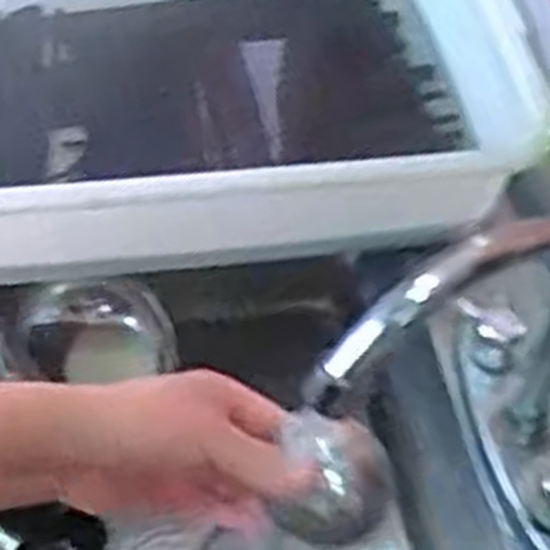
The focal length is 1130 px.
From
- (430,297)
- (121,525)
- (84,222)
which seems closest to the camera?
(430,297)

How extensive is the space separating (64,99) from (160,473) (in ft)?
1.357

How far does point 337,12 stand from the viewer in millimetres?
853

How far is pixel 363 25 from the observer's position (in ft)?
2.800

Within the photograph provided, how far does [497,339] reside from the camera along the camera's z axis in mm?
666

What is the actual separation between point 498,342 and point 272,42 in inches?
12.55

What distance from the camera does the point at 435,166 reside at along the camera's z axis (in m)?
0.656

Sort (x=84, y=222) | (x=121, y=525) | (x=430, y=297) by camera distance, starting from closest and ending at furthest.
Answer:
1. (x=430, y=297)
2. (x=84, y=222)
3. (x=121, y=525)

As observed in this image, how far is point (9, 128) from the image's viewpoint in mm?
849

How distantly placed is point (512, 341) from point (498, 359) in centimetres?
2.1

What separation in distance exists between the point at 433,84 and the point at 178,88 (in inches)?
7.75

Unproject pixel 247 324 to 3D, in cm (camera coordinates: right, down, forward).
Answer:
(-2.2, 3.8, 88.5)

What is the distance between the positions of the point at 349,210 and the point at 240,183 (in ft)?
0.246

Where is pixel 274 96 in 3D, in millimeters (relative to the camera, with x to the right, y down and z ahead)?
(-1, -140, 882)

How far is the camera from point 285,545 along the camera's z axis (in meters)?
0.818

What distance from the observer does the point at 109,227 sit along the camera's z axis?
25.29 inches

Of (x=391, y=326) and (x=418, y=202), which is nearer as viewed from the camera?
(x=391, y=326)

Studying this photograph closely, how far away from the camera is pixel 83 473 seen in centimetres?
50.7

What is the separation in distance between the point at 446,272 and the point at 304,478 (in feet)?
0.424

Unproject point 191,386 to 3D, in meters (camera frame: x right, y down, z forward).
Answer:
(-0.040, 0.053, 0.544)

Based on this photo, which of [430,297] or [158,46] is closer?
[430,297]

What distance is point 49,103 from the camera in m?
0.850
